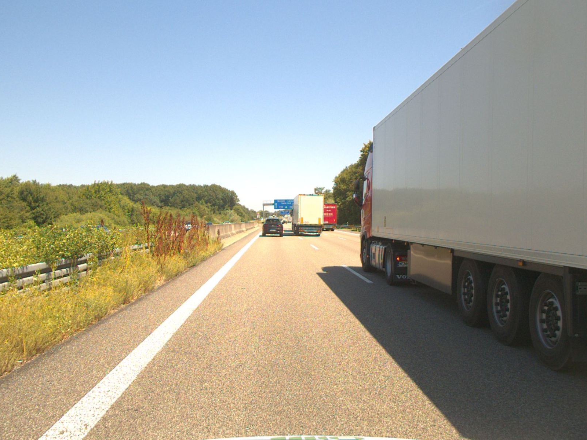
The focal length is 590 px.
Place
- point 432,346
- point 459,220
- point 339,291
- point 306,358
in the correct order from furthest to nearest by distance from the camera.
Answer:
point 339,291, point 459,220, point 432,346, point 306,358

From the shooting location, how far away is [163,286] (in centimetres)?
1322

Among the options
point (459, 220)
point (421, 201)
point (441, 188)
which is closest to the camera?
point (459, 220)

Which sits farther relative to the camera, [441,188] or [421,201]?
[421,201]

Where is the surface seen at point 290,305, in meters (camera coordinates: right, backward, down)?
(-0.06, -10.62, 1.45)

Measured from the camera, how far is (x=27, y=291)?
8.47m

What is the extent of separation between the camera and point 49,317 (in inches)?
294

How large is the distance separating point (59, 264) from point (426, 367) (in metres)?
7.11

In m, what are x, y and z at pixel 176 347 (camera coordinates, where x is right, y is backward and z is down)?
(-1.38, -7.00, 1.44)

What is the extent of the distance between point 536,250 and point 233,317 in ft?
15.1

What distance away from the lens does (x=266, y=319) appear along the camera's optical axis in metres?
8.99

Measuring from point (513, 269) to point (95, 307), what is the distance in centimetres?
582

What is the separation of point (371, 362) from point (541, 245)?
2.17 metres

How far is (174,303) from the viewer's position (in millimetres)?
10484

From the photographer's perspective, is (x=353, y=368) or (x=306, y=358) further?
(x=306, y=358)

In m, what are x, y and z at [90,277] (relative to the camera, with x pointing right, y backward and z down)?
(-4.00, -11.61, 1.07)

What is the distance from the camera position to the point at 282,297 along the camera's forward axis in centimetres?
1160

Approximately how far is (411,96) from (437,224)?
10.5 feet

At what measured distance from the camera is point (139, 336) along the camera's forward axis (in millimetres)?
7598

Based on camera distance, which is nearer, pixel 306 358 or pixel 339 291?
pixel 306 358

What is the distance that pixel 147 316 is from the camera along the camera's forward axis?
913 cm

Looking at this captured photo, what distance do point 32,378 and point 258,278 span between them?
9.65m

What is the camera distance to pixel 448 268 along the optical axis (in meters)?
9.89
